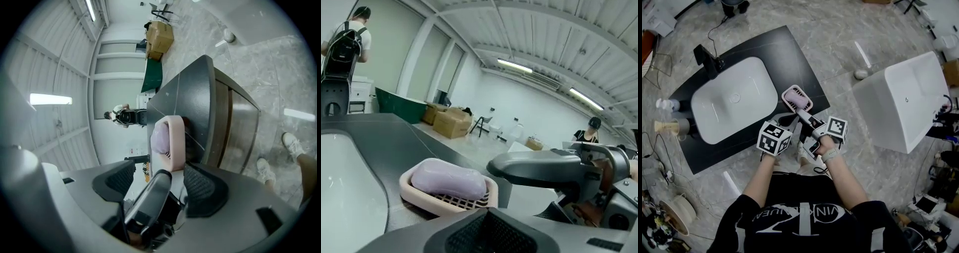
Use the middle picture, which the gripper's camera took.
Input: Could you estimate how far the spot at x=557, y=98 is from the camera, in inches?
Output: 150.6 inches.
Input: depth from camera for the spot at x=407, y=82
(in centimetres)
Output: 252.9 centimetres.
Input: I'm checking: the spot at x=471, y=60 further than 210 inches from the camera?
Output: No.
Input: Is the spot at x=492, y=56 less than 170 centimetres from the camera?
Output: No.
